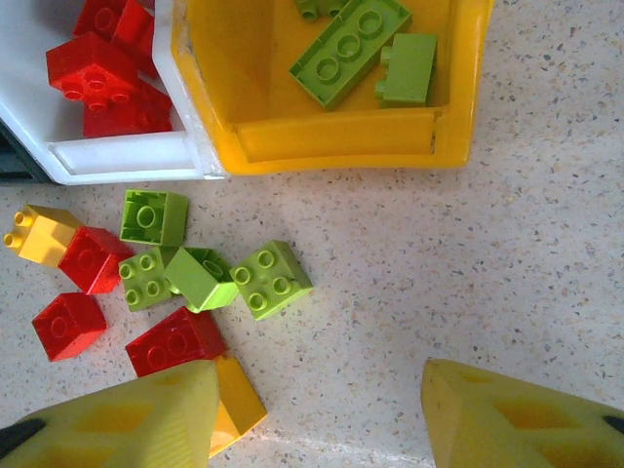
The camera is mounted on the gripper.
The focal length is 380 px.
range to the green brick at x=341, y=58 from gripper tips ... 17.2 cm
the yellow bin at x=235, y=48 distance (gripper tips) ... 16.3 cm
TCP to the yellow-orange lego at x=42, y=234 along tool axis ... 15.4 cm
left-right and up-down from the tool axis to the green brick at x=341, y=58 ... right: 1.3 cm; up: 6.9 cm
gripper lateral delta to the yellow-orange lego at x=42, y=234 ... left: 18.0 cm
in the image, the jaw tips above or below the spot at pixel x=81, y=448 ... above
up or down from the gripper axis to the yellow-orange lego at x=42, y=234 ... down
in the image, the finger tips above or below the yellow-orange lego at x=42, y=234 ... below
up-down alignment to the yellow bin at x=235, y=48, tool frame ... up: 7.3 cm
